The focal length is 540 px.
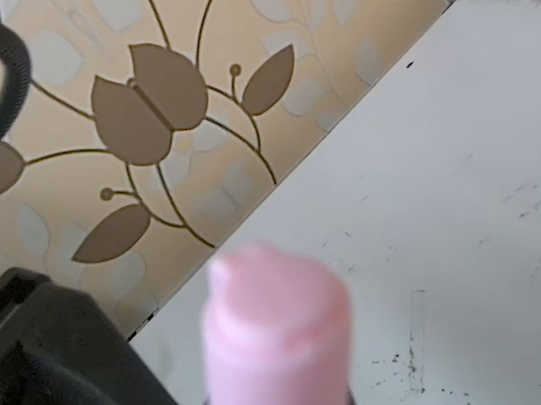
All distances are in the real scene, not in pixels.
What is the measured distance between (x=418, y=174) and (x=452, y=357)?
0.207 metres

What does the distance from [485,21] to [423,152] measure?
22.0cm

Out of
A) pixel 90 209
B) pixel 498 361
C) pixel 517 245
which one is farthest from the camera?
pixel 90 209

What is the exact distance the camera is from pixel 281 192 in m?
0.733

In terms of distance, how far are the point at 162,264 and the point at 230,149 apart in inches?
7.34

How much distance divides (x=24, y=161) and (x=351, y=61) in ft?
1.591

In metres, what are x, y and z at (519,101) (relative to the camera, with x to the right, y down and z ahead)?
(0.268, -0.105, 0.574)

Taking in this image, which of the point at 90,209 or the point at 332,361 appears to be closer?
the point at 332,361

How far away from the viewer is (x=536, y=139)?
530mm

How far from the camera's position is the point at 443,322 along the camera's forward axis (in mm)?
474

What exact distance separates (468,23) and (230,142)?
365 millimetres

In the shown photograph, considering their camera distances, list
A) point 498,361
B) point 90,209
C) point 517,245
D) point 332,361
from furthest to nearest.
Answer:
point 90,209 > point 517,245 > point 498,361 > point 332,361

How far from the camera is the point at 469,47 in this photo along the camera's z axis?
683mm

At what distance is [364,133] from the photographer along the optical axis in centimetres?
70.5

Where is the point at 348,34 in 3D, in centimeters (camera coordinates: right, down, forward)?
(12.2, -24.4, 80.4)

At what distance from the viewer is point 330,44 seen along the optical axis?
79.7 centimetres

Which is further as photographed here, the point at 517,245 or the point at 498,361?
the point at 517,245

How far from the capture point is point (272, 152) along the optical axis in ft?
2.704

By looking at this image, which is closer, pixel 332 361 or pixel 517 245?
pixel 332 361

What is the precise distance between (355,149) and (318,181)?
0.199ft

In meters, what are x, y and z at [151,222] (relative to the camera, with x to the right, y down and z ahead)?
(-0.169, 0.021, 0.783)

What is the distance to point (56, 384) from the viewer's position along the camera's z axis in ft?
0.519

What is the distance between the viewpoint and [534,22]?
63.9 centimetres
